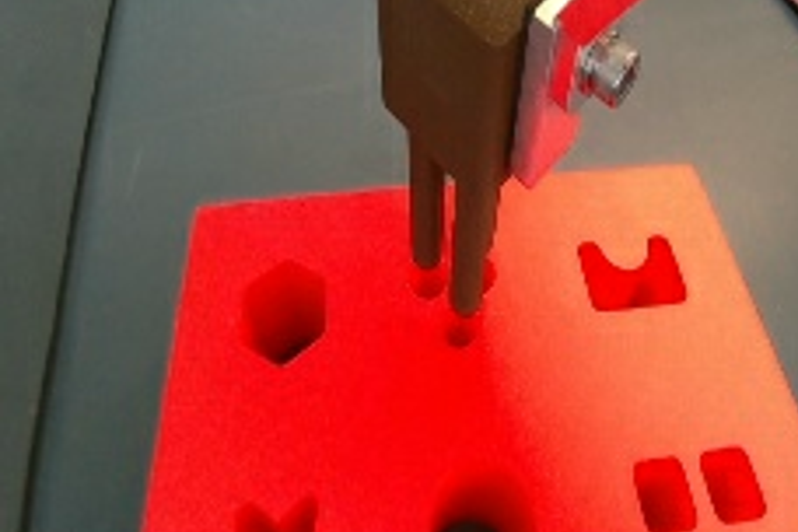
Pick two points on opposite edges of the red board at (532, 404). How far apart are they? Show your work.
Physical size ≈ 22.8 cm
Edge pixels: (166, 404), (792, 404)
Size in pixels = 792 − 166 = 626 px
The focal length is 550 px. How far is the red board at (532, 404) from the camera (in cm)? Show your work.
Depth = focal length × physical size / size in pixels = 550 × 22.8 / 626 = 20.0 cm
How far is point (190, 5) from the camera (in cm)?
38.8
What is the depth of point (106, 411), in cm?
24.1
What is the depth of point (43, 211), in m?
0.27
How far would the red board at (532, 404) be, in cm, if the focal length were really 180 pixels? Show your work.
Depth = focal length × physical size / size in pixels = 180 × 22.8 / 626 = 6.6 cm
